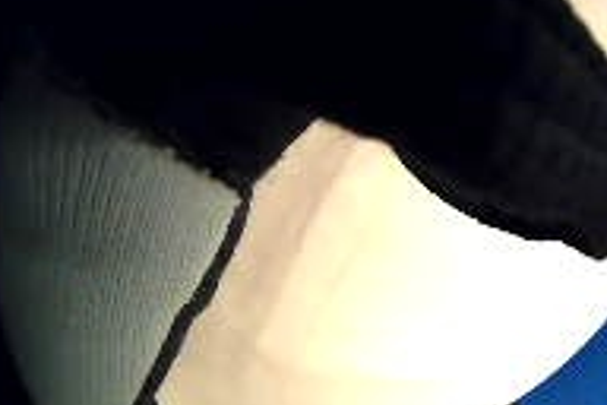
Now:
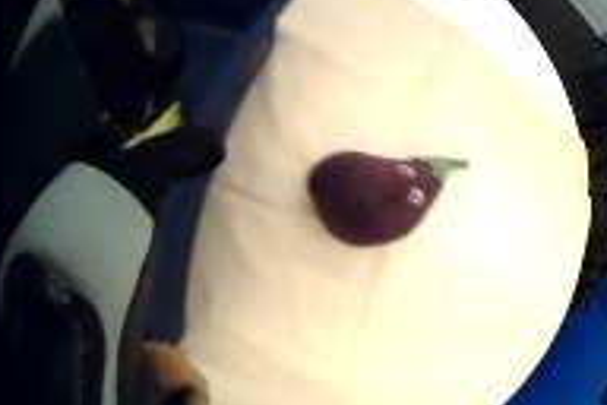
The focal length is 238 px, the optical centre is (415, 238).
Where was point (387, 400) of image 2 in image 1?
[422, 357]
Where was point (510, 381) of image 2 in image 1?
[577, 348]
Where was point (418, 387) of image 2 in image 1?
[488, 338]
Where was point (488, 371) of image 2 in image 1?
[571, 328]
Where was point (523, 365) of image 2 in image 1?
[595, 329]
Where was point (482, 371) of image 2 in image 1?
[567, 326]
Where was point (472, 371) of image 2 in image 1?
[560, 323]
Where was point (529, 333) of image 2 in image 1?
out of view
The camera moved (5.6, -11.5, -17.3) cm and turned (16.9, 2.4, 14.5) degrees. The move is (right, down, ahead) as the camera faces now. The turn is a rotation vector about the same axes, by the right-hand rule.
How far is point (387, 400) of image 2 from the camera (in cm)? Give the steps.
Match in image 1: (422, 357)
Lens distortion: too large to triangulate
Depth ≈ 27.0 cm
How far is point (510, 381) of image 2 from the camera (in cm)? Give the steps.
Match in image 1: (577, 348)
Lens distortion: too large to triangulate
Depth ≈ 38.8 cm
